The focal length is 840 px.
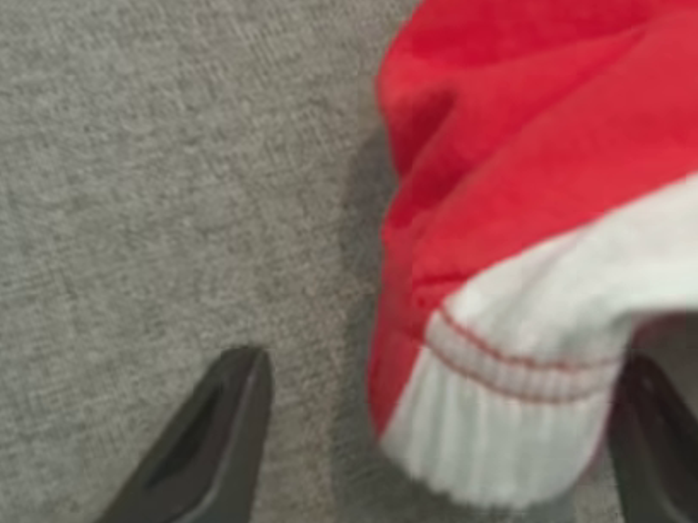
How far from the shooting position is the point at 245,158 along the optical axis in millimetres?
126

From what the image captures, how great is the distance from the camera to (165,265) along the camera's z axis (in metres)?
0.12

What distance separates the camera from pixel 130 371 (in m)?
0.11

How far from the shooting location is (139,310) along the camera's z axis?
111 millimetres

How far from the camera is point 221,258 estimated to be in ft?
0.39

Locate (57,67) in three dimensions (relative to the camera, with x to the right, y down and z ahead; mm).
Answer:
(-42, -28, 126)

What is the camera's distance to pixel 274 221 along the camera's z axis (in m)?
0.12

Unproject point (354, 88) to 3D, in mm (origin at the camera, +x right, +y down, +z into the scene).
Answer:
(1, -28, 137)

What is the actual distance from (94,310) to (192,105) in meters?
0.04

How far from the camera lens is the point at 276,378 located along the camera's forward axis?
0.366 feet

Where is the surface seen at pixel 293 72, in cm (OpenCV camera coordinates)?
(-0.9, -3.0, 13.5)

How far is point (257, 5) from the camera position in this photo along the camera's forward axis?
0.14 metres

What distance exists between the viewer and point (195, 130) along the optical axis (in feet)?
0.41
